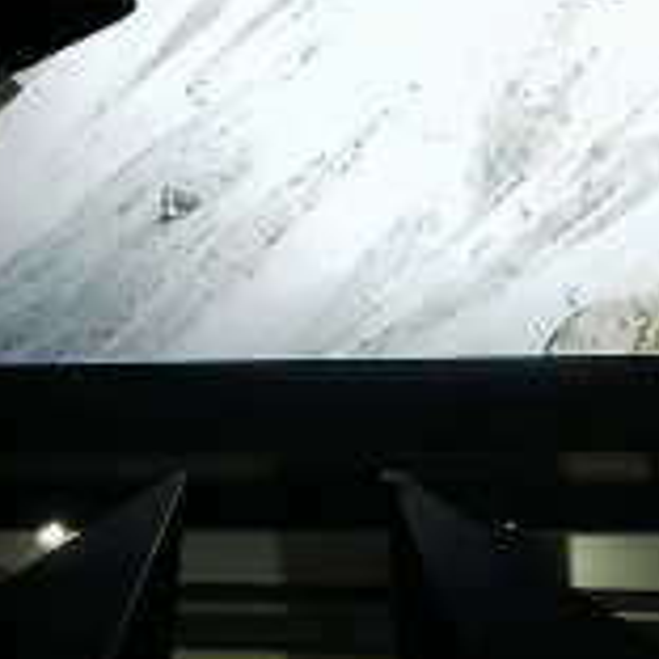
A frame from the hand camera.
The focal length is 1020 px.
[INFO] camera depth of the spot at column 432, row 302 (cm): 38.4
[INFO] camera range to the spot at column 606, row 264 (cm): 37.1
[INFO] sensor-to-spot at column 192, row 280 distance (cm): 39.6
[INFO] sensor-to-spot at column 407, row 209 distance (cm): 37.7
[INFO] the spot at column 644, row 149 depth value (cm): 36.0
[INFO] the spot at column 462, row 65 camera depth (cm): 36.1
